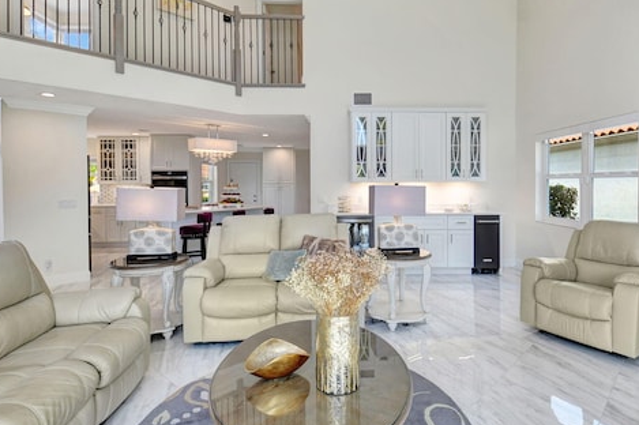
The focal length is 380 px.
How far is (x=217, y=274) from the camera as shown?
350 centimetres

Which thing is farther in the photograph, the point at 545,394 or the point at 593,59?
the point at 593,59

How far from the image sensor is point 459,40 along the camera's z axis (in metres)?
5.81

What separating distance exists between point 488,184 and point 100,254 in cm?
738

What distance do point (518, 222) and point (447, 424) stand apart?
4452mm

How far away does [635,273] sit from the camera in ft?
9.70

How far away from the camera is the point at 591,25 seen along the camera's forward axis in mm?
4128

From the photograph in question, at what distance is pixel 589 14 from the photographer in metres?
4.17

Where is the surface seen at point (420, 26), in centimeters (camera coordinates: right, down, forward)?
(162, -298, 585)

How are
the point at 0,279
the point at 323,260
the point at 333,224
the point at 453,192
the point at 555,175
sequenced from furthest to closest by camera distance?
the point at 453,192 → the point at 555,175 → the point at 333,224 → the point at 0,279 → the point at 323,260

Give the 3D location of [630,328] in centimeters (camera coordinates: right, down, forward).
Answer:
(232, 86, 275)

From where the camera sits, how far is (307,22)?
5896 millimetres

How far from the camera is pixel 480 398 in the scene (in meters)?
2.47

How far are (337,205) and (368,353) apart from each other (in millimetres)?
4169

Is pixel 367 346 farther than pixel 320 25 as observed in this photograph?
No

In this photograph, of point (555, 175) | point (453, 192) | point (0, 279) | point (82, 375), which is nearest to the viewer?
point (82, 375)

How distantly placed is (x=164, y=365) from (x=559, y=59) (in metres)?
5.63

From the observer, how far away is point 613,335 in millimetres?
2844

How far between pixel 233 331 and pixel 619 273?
3320mm

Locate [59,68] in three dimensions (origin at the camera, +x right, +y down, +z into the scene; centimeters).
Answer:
(-271, -152, 419)

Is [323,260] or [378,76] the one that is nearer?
[323,260]

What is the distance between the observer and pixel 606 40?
12.8 feet

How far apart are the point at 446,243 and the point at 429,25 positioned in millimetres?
3453
